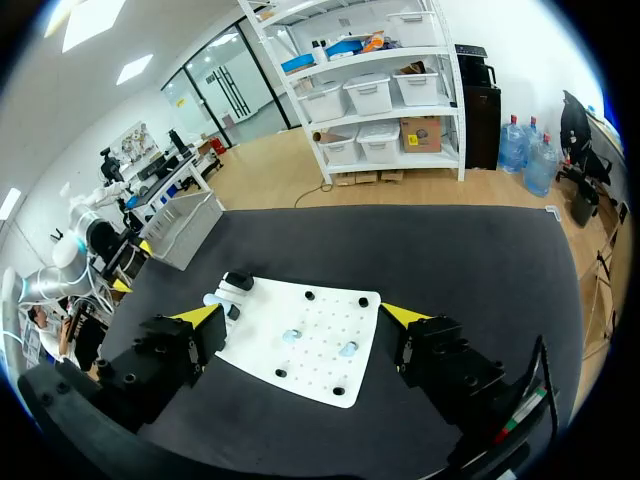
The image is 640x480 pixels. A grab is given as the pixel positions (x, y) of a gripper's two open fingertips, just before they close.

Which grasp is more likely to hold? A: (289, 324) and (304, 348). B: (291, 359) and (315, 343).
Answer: A

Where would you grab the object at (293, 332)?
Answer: [[288, 328], [299, 347]]

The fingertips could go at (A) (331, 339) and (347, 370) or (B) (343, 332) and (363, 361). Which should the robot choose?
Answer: B

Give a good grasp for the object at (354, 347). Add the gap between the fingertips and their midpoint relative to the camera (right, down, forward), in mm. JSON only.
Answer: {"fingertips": [[341, 334], [362, 360]], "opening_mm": 46, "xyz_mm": [54, 139, 228]}

